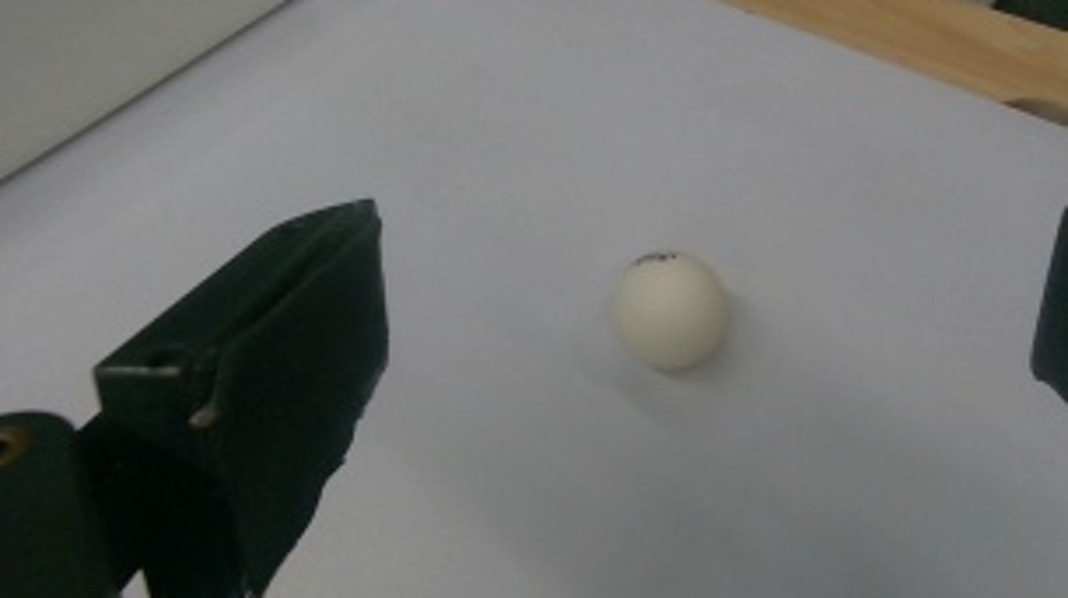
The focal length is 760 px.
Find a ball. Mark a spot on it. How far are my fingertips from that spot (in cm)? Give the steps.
Where the fingertips would meet: at (692, 243), depth ≈ 11.2 cm
Ball: at (674, 312), depth ≈ 24.6 cm
Ahead = object depth - fingertip depth = 24.6 - 11.2 = 13.4 cm
Right of the fingertips ≈ 0.5 cm
Down from the fingertips ≈ 3.0 cm
Total distance = √(ahead² + right² + down²) = √(13.4² + 0.5² + 3.0²) = 13.7 cm
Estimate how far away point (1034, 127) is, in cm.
34.0
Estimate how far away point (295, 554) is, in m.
0.236
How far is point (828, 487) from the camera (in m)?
0.242
